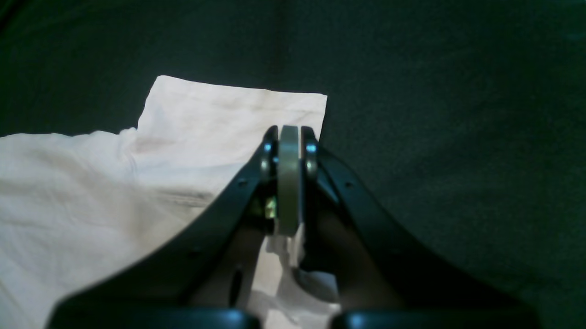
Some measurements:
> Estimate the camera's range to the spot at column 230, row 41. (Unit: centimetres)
24.1
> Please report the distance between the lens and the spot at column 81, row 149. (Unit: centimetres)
25.5
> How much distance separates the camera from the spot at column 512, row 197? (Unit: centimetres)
17.5
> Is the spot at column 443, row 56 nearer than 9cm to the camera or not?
Nope.
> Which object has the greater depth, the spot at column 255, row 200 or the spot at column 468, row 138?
spot at column 468, row 138
